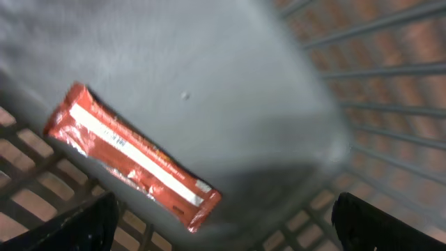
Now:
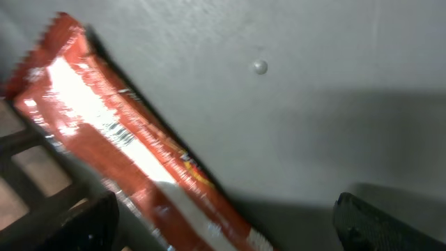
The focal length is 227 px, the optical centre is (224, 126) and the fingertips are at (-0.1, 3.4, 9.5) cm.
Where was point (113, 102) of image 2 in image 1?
[113, 125]
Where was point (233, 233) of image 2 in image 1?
[187, 182]
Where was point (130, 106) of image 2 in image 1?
[121, 125]
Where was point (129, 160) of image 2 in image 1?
[125, 155]
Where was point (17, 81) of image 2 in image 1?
[51, 123]
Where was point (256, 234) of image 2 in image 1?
[200, 182]
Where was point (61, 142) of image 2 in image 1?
[85, 151]
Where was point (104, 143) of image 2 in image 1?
[110, 147]
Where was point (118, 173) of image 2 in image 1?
[119, 164]
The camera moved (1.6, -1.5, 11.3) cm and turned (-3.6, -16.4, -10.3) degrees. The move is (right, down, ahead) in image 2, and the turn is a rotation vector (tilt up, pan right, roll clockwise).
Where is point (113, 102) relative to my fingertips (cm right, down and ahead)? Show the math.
Match in image 1: (113, 125)
Lens distortion: small
Corrected for the turn = (113, 125) rotated by (3.6, 16.4, 10.3) degrees = (188, 99)
Shift in x = 188 - 113 = 75 px
Pixels from centre = 188 - 224 = -36 px
Depth = (focal length · move right - pixels from centre · move ahead) / shift = (227 · 1.6 - (-36) · 11.3) / 75 = (363.2 - (-406.8)) / 75 = 770 / 75 = 10.3 cm
Right of the camera = (x - centre x) · depth / focal length = (113 - 224) · 10.3 / 227 = -5.0 cm
Down from the camera = (y - centre y) · depth / focal length = (102 - 126) · 10.3 / 227 = -1.1 cm
Offset = (right, down, depth) - fingertips = (-5.0, -1.1, 10.3) - (-0.1, 3.4, 9.5) = (-4.9, -4.5, 0.8) cm
Between the fingers? no
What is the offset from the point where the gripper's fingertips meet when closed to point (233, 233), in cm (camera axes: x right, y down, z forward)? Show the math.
Match in image 1: (187, 182)
Lens distortion: small
Corrected for the turn = (187, 182) rotated by (3.6, 16.4, 10.3) degrees = (244, 165)
Shift in y = 165 - 233 = -68 px
Pixels from centre = 165 - 126 = 39 px
Depth = (focal length · move down - pixels from centre · move ahead) / shift = (227 · (-1.5) - 39 · 11.3) / (-68) = (-340.5 - 440.7) / (-68) = -781.2 / (-68) = 11.5 cm
Right of the camera = (x - centre x) · depth / focal length = (233 - 224) · 11.5 / 227 = 0.5 cm
Down from the camera = (y - centre y) · depth / focal length = (233 - 126) · 11.5 / 227 = 5.4 cm
Offset = (right, down, depth) - fingertips = (0.5, 5.4, 11.5) - (-0.1, 3.4, 9.5) = (0.6, 2.0, 2.0) cm
Between the fingers? no
